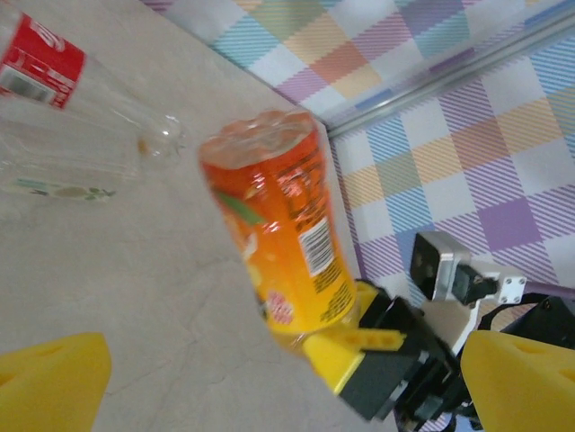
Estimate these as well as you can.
Operator: To make 'the red label seen at 54,72 is ___ the camera than the orange bottle seen at 287,225' true, which would you put in the blank, farther from or closer to?
A. farther from
B. closer to
Robot: A.
Operator: In a depth image where larger numbers mean farther from the camera, which would have the larger value, the orange bottle seen at 287,225 or the red label seen at 54,72?
A. the orange bottle
B. the red label
Robot: B.
Operator: If you cut out the orange bottle seen at 287,225 and the red label seen at 54,72 and pasted them in a row reversing their left-to-right order, which would be leftmost, the red label seen at 54,72 or the orange bottle seen at 287,225?
A. the red label
B. the orange bottle
Robot: B.
Operator: From the camera's view, to catch the orange bottle seen at 287,225 before it topples sideways into the red label seen at 54,72, put the support on its right or left side?
A. right
B. left
Robot: B.
